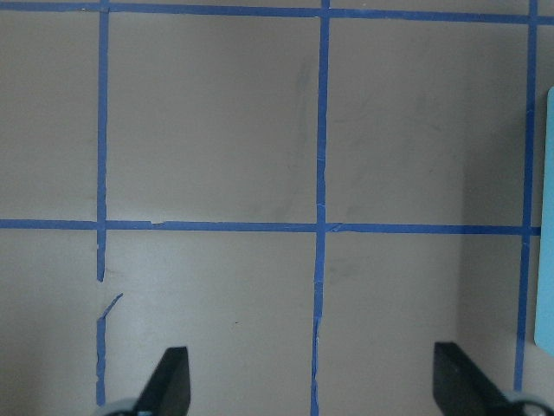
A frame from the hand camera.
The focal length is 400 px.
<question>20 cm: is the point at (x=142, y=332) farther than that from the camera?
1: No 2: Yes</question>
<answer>2</answer>
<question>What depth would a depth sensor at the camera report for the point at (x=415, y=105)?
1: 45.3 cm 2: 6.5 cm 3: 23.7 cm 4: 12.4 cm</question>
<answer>1</answer>
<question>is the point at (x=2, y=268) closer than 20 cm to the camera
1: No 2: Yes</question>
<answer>1</answer>
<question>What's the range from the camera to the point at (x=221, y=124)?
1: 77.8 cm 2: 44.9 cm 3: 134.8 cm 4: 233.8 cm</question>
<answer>2</answer>
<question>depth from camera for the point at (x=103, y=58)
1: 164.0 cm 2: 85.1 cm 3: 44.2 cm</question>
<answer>3</answer>
